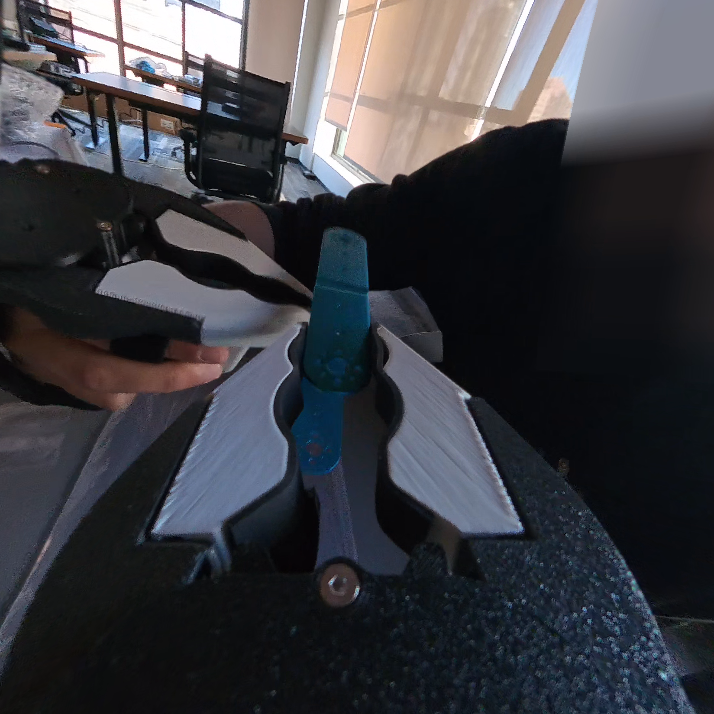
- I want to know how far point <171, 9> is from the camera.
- 428.8 cm
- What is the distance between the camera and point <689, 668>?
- 39.5 cm
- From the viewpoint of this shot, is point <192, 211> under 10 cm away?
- no
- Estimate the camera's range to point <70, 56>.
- 288.9 cm
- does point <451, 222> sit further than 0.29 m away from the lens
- yes
